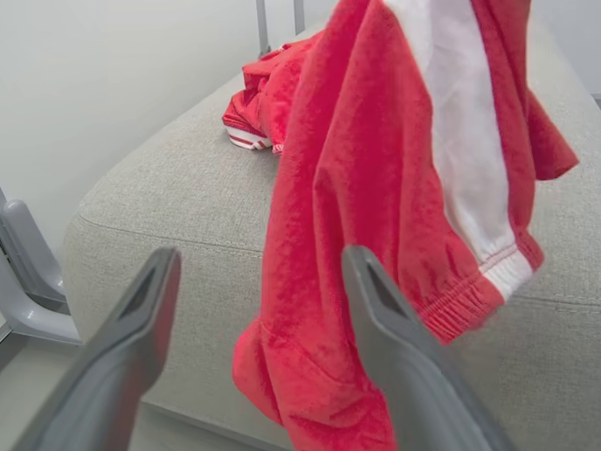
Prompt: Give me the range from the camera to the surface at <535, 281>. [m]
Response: Maybe 0.280 m.

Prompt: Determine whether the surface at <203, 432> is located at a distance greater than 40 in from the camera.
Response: Nope

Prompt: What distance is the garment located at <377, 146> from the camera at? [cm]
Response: Around 17.0 cm.

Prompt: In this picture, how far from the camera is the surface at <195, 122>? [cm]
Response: Roughly 50.7 cm.

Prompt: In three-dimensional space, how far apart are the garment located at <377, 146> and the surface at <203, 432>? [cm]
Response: approx 51.8 cm

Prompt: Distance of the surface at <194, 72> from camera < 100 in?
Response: Yep

